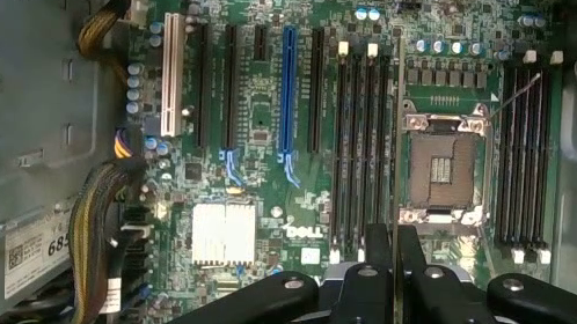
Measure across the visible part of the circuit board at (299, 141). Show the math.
Physical size: about 26.0 cm
Edge pixels: (144, 145), (501, 136)
Size in pixels = sqrt((501 - 144)^2 + (145 - 136)^2) = 357 px
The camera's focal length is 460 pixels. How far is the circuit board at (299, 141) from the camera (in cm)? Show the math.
Distance from the camera = focal length * physical size / size in pixels = 460 * 26.0 / 357 = 33.5 cm
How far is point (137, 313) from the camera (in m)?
0.332
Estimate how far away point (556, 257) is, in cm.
34.3
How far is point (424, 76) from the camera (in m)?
0.332
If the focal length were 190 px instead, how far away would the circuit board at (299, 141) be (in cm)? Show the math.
Distance from the camera = focal length * physical size / size in pixels = 190 * 26.0 / 357 = 13.8 cm
